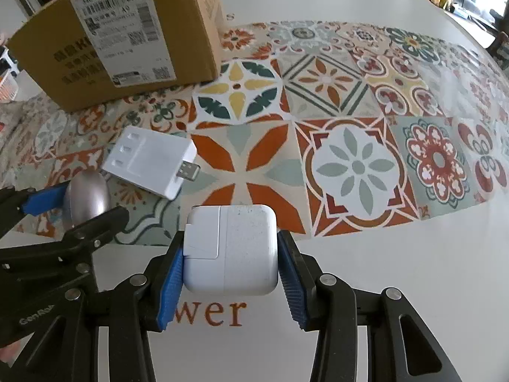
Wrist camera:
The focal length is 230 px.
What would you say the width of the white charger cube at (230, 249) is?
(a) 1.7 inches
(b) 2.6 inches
a
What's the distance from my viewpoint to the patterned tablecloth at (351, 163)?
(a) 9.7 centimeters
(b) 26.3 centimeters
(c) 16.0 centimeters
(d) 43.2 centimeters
c
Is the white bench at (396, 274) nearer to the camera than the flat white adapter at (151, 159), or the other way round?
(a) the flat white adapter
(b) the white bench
b
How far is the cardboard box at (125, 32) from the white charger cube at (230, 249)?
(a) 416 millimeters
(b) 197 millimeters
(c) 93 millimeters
b
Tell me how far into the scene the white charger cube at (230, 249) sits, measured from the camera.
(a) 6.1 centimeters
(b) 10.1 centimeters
b
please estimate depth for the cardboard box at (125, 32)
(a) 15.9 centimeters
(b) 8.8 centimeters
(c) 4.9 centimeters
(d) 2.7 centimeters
a
